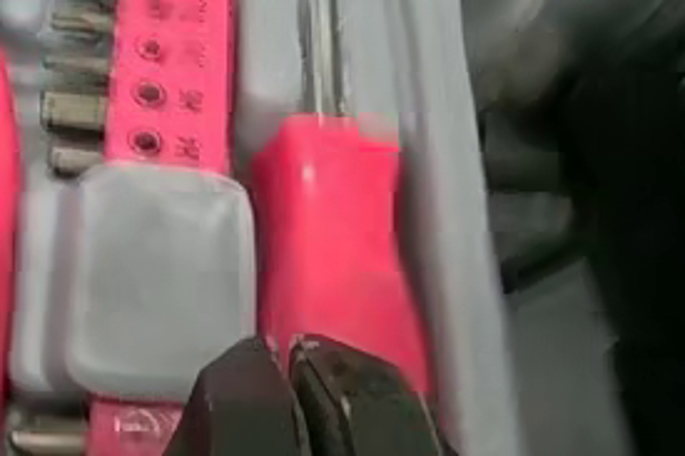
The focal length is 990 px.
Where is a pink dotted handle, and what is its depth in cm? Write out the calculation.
Pixel: (335, 282)
Edge pixels: (262, 268), (398, 251)
Size in pixels = sqrt((398 - 262)**2 + (268 - 251)**2) = 137 px
Physical size ~ 1.6 cm
Distance from the camera = focal length * physical size / size in pixels = 990 * 1.6 / 137 = 11.6 cm
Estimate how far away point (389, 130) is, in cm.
12.6
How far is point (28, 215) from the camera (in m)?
0.112
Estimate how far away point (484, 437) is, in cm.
10.4
